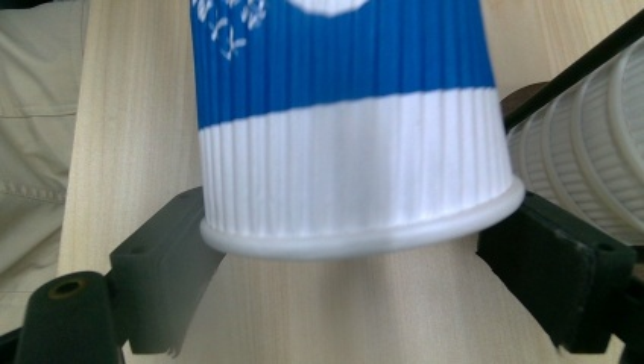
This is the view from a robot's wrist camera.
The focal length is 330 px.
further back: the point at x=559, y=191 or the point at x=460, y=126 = the point at x=559, y=191
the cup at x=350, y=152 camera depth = 5.7 cm
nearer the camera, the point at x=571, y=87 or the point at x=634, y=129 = the point at x=634, y=129
